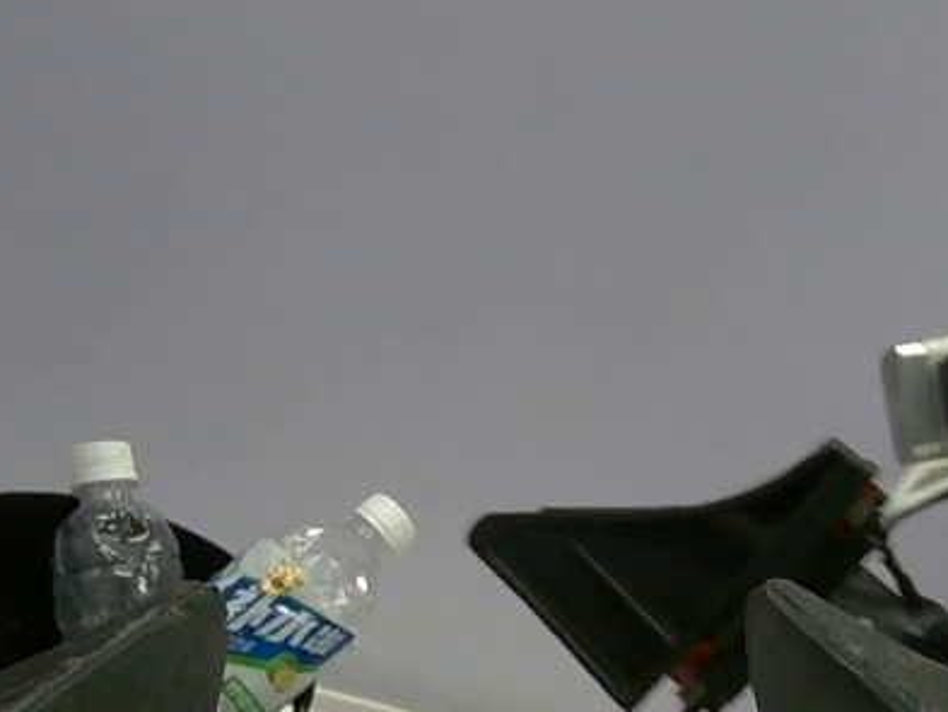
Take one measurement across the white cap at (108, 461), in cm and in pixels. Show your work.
Actual size ≈ 2.9 cm
Edges: (71, 465), (133, 460)
Size in pixels = sqrt((133 - 71)^2 + (465 - 460)^2) = 62 px
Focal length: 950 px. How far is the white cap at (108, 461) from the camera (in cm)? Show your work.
Distance = focal length * actual size / size in pixels = 950 * 2.9 / 62 = 44.4 cm
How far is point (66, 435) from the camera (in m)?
0.702
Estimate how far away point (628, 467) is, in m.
0.807
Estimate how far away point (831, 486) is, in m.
0.264
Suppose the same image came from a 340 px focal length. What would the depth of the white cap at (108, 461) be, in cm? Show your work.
Distance = focal length * actual size / size in pixels = 340 * 2.9 / 62 = 15.9 cm
